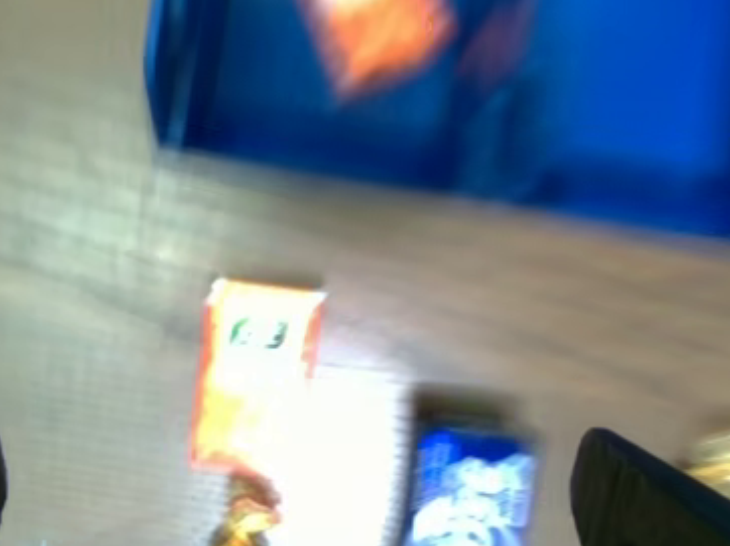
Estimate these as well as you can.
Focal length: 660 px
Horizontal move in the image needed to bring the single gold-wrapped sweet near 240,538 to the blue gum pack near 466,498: right.
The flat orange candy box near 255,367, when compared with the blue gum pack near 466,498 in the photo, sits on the left.
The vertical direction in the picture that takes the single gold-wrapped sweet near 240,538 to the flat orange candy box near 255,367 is up.
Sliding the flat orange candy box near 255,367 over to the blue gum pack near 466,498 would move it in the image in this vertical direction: down.
